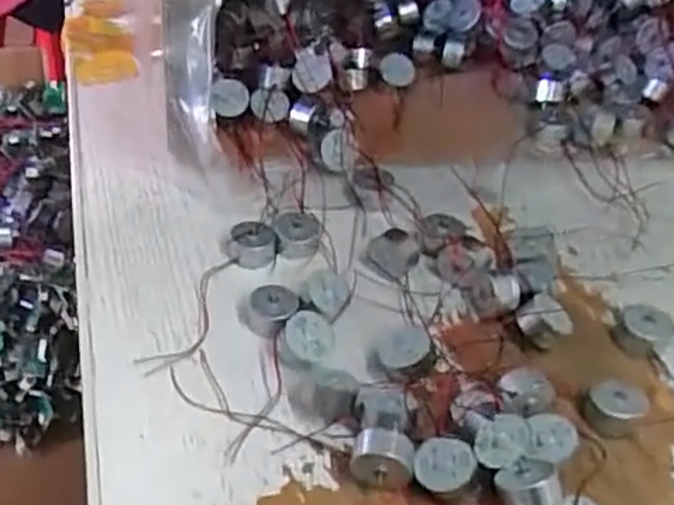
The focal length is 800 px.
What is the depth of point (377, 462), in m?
0.314
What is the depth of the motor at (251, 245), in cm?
41.7
